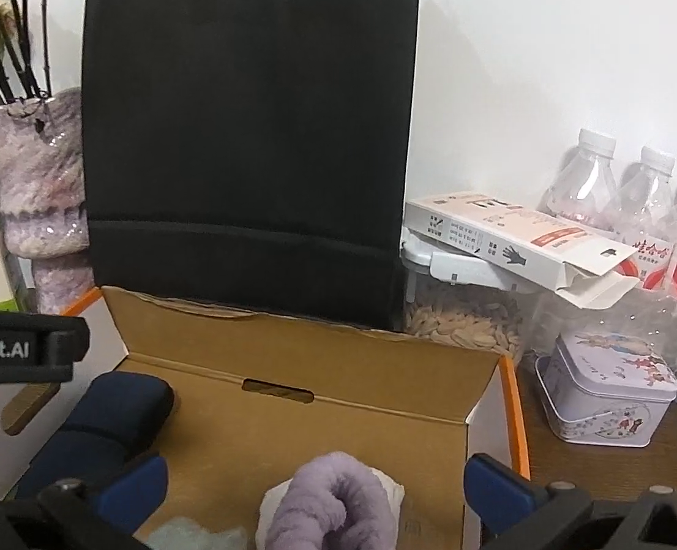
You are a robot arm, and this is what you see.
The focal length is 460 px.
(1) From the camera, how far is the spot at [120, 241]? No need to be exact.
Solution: 34 centimeters
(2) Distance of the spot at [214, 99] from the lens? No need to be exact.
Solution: 28 centimeters
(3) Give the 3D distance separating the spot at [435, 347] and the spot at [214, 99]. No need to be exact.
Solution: 22 centimeters
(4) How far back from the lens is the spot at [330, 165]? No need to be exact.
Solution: 28 centimeters
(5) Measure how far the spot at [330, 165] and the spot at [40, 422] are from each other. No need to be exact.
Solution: 27 centimeters
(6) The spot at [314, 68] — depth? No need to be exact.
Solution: 26 centimeters
